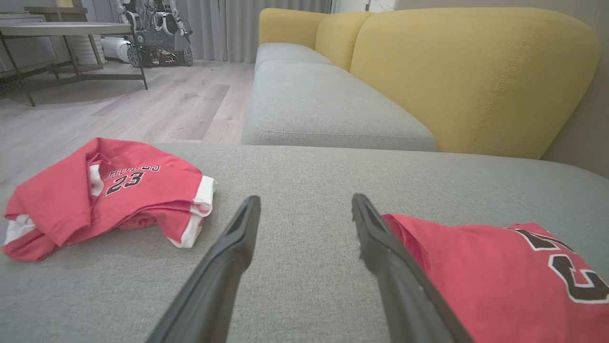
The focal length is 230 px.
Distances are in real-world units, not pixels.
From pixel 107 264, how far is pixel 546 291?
377 mm

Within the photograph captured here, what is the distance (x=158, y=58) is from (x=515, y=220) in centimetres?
336.0

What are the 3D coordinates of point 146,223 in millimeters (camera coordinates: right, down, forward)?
(-162, 42, 235)

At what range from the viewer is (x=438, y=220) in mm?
282

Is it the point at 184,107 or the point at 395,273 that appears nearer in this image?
the point at 395,273

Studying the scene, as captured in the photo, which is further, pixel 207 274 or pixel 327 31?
pixel 327 31

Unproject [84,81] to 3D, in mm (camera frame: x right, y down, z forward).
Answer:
(-1911, -875, 1926)

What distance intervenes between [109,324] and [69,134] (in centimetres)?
149.8

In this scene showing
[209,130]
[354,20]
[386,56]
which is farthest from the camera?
[354,20]

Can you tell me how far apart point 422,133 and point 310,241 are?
0.59 metres

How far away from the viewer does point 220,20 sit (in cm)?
306.5

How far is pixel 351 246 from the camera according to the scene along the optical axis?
0.24 metres

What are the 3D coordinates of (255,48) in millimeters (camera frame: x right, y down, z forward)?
(-714, -1919, 3321)

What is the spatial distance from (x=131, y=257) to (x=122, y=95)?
6.706 feet

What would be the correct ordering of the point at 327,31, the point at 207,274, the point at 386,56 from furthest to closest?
the point at 327,31 → the point at 386,56 → the point at 207,274

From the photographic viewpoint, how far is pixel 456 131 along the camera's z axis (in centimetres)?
67.1

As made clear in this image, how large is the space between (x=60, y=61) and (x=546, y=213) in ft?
10.26

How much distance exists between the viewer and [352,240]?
0.25m

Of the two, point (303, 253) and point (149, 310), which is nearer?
point (149, 310)

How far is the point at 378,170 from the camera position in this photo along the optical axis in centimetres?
37.7

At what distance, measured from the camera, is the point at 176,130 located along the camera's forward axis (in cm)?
129.9

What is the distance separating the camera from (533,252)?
204 millimetres

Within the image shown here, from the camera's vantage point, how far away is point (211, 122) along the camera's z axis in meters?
1.44
